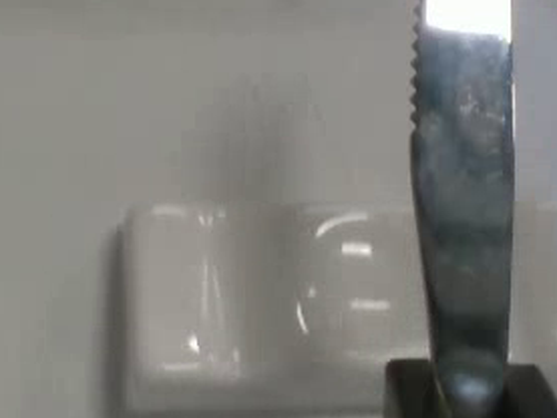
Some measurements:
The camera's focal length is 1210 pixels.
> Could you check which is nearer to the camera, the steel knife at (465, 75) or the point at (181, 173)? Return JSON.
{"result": "steel knife at (465, 75)"}
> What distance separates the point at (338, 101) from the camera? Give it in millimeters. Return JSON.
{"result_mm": 283}
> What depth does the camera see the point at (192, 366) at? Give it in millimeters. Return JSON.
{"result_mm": 236}
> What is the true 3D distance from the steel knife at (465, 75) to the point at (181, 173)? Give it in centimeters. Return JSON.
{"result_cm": 10.8}
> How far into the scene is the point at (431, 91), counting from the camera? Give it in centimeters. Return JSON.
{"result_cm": 17.5}
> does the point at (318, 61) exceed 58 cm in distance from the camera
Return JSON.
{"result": false}
